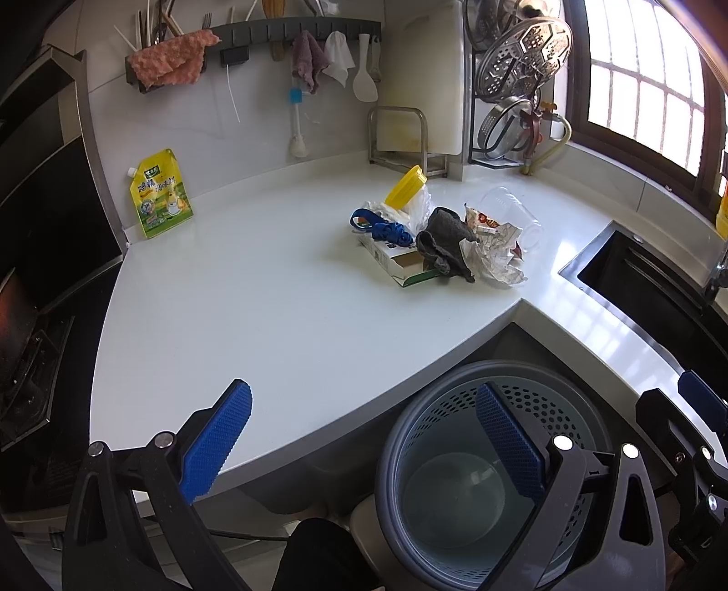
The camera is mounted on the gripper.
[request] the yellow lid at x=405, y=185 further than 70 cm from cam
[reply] no
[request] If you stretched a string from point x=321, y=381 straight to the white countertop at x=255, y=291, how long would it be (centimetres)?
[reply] 15.1 cm
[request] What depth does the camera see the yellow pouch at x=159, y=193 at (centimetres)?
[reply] 45.6 cm
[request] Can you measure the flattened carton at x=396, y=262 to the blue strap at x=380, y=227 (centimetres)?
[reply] 4.7 cm
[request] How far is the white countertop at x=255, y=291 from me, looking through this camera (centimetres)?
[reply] 30.9 cm
